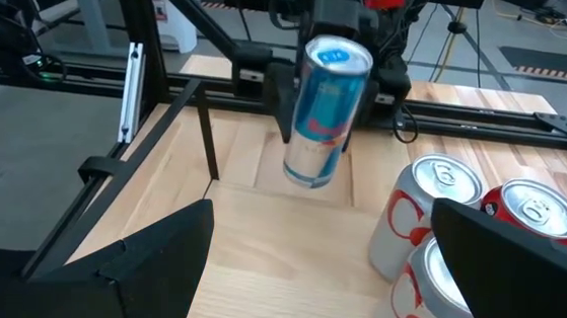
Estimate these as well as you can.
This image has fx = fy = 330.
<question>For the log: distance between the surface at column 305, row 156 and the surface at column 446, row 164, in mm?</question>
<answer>Approximately 116 millimeters.</answer>
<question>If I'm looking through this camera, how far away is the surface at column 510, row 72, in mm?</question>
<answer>It's 2431 millimeters away.</answer>
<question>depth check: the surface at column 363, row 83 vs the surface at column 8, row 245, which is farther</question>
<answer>The more distant is the surface at column 8, row 245.</answer>
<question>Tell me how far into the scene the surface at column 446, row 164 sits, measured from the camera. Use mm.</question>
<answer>Somewhere near 259 millimeters.</answer>
